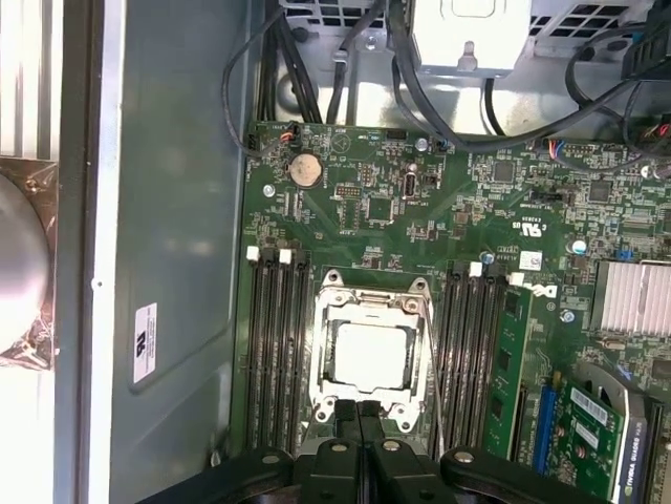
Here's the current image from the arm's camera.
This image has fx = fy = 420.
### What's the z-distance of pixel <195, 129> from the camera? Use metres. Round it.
It's about 0.20 metres away.

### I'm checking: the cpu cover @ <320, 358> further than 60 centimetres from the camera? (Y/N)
N

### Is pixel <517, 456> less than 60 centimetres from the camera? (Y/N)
Y

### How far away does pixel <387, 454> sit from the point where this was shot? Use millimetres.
About 108 millimetres.

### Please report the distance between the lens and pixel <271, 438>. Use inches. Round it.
Maybe 11 inches.

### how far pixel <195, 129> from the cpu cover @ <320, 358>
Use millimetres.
About 157 millimetres apart.

